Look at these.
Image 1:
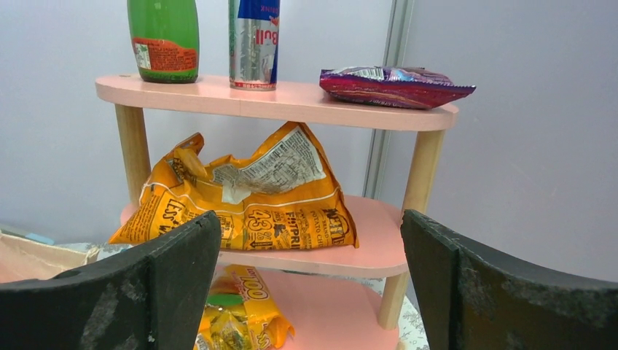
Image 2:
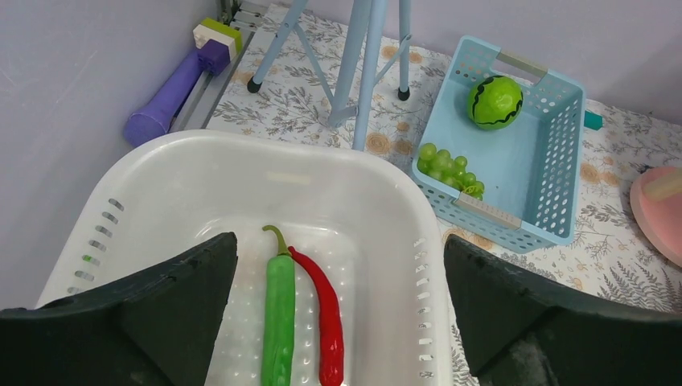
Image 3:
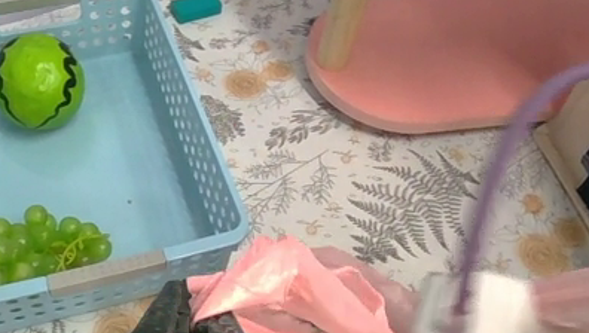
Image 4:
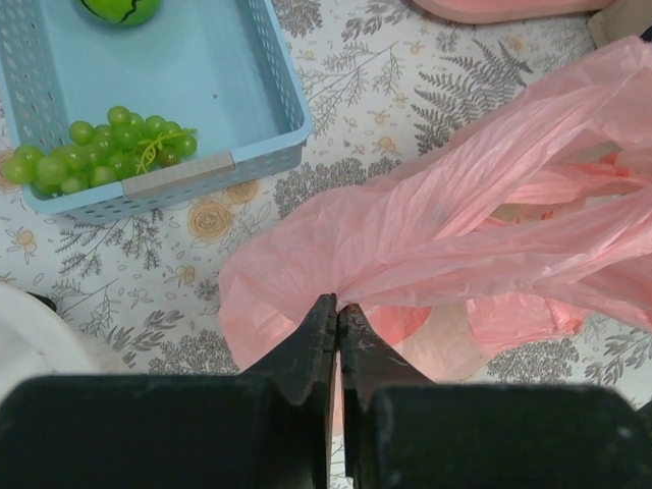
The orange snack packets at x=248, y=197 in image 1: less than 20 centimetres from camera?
no
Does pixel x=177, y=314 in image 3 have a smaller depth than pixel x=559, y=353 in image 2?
no
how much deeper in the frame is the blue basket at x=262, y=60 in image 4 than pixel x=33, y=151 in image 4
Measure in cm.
11.9 centimetres
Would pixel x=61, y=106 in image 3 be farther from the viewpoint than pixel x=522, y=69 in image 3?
no
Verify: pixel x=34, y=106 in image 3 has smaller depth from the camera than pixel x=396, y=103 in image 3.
yes
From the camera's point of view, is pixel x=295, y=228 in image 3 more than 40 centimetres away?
yes
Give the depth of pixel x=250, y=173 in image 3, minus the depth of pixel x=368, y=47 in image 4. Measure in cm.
13.9 centimetres
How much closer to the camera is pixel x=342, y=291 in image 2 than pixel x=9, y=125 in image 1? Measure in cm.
12.6 centimetres
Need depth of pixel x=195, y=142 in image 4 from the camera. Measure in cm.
38.4 centimetres
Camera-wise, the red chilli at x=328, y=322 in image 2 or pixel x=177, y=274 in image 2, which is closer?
pixel x=177, y=274 in image 2
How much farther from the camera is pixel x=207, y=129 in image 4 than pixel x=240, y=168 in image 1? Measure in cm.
8.4 centimetres
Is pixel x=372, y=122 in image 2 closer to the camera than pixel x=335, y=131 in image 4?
no
